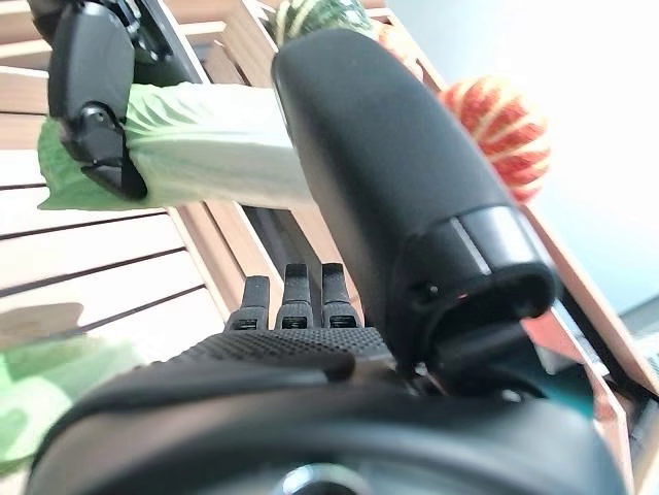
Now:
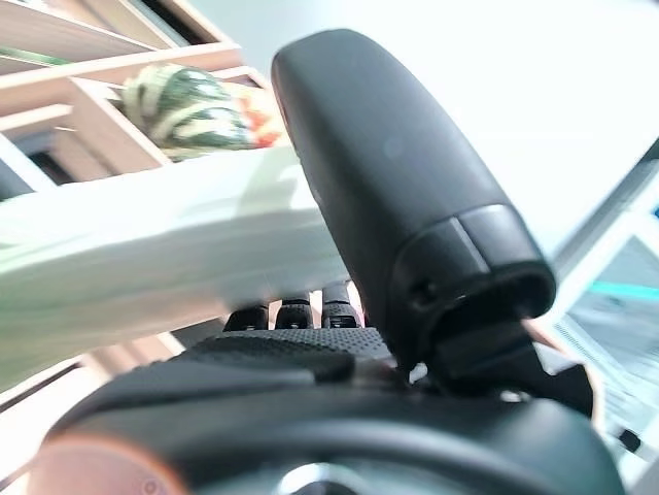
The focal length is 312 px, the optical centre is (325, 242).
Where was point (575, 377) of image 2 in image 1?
on the gripper
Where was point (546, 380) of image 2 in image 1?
on the gripper
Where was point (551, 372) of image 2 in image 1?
on the gripper
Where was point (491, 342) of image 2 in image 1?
on the gripper
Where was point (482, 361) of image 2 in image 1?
on the gripper
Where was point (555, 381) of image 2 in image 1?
on the gripper
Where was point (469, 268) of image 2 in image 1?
on the gripper
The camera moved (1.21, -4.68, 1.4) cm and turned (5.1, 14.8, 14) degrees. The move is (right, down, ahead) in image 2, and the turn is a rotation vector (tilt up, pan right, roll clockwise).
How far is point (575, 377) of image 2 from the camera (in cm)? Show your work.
In image 1: it moves with the camera, so can't triangulate
Depth ≈ 5.5 cm
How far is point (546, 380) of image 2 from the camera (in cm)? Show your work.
In image 1: it moves with the camera, so can't triangulate
Depth ≈ 5.5 cm
